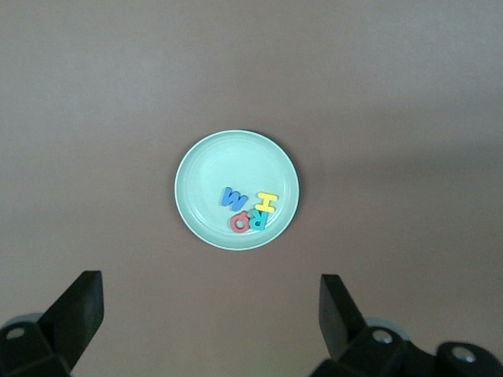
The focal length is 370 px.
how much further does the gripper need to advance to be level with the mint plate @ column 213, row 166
Approx. 447 mm.
